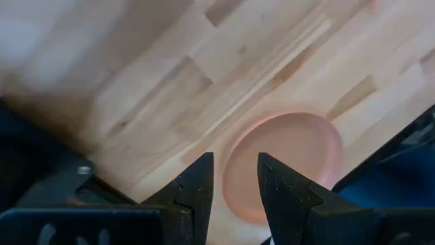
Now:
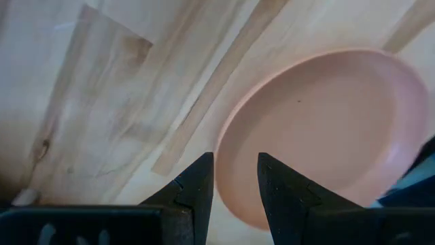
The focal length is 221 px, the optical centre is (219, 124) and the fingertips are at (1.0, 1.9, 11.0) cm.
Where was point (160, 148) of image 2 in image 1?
[192, 145]
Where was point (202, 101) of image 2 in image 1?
[228, 122]
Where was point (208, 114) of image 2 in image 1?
[227, 131]
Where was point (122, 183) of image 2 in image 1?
[158, 164]
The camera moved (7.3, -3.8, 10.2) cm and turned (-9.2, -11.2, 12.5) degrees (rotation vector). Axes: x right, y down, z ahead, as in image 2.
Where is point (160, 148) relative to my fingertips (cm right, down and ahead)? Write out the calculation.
Same point in image 1: (192, 145)
Lens distortion: small
Without the rotation = (192, 145) rotated by (9.2, 11.2, -12.5) degrees = (236, 110)
Parallax in x = 236 − 160 = 76 px
Pixels from centre = 236 − 219 = 17 px
Depth = (focal length × move right − pixels from centre × move ahead) ÷ parallax = (221 × 7.3 − 17 × 10.2) ÷ 76 = (1613.3 − 173.4) ÷ 76 = 1439.9 ÷ 76 = 18.9 cm
Right of the camera = (x − centre x) × depth ÷ focal length = (160 − 219) × 18.9 ÷ 221 = -5.0 cm
Down from the camera = (y − centre y) × depth ÷ focal length = (148 − 124) × 18.9 ÷ 221 = 2.1 cm
Offset = (right, down, depth) − fingertips = (-5.0, 2.1, 18.9) − (1.0, 1.9, 11.0) = (-6.0, 0.2, 7.9) cm
Between the fingers? no
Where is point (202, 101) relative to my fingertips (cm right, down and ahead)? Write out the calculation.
Same point in image 1: (228, 122)
Lens distortion: small
Without the rotation = (228, 122) rotated by (9.2, 11.2, -12.5) degrees = (268, 79)
Parallax in x = 268 − 202 = 66 px
Pixels from centre = 268 − 219 = 49 px
Depth = (focal length × move right − pixels from centre × move ahead) ÷ parallax = (221 × 7.3 − 49 × 10.2) ÷ 66 = (1613.3 − 499.8) ÷ 66 = 1113.5 ÷ 66 = 16.9 cm
Right of the camera = (x − centre x) × depth ÷ focal length = (202 − 219) × 16.9 ÷ 221 = -1.3 cm
Down from the camera = (y − centre y) × depth ÷ focal length = (101 − 124) × 16.9 ÷ 221 = -1.8 cm
Offset = (right, down, depth) − fingertips = (-1.3, -1.8, 16.9) − (1.0, 1.9, 11.0) = (-2.3, -3.7, 5.9) cm
Between the fingers? no
